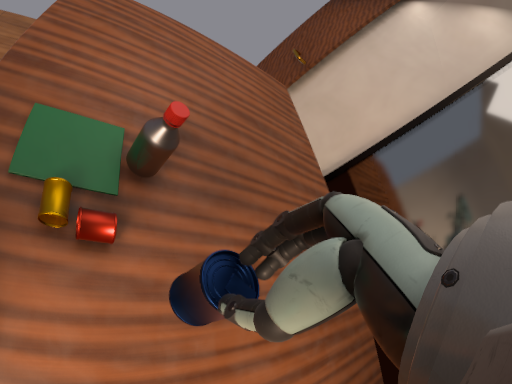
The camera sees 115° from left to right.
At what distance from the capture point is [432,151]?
0.826m

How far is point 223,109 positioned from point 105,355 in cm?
63.0

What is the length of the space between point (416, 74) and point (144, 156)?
4.025ft

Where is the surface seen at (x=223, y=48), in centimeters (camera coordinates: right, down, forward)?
(-13.0, -57.5, 90.7)

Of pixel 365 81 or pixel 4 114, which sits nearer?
pixel 4 114

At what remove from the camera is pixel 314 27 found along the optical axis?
56.04 inches

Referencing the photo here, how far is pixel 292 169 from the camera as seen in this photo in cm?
78.9

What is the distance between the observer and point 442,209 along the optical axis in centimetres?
76.8

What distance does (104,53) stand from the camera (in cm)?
45.6

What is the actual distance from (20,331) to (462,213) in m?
1.149

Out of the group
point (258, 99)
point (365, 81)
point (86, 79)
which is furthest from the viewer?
point (365, 81)

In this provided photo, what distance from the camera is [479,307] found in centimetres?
2.5

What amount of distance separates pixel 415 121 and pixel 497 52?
23.24 inches

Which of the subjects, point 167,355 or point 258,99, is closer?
point 167,355

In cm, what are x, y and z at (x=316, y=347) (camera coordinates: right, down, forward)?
(13.5, 34.6, 48.5)

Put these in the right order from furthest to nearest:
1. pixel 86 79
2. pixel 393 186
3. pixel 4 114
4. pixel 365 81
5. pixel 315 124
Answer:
1. pixel 315 124
2. pixel 365 81
3. pixel 393 186
4. pixel 86 79
5. pixel 4 114

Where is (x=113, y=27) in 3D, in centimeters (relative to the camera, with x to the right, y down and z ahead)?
(-38.5, -44.4, 51.4)

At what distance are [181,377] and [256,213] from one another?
1.219ft

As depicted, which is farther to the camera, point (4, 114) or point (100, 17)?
point (100, 17)

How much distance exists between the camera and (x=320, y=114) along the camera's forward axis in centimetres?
136.2

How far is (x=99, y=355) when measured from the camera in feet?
0.744

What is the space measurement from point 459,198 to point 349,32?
3.568ft

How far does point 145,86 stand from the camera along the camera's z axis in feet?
1.661
